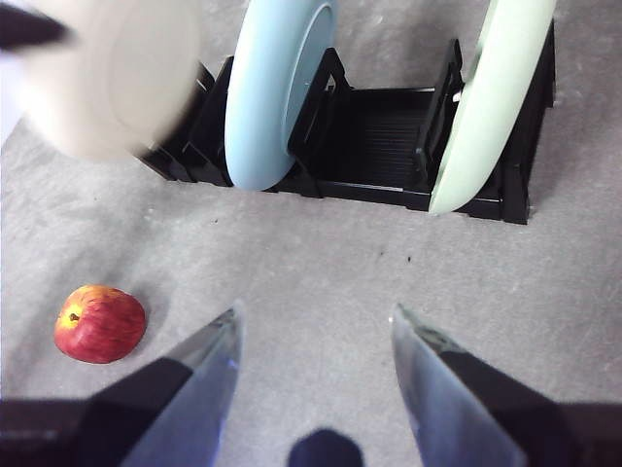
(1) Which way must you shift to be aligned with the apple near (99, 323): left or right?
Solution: Left
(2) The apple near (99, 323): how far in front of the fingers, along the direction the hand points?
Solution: 218mm
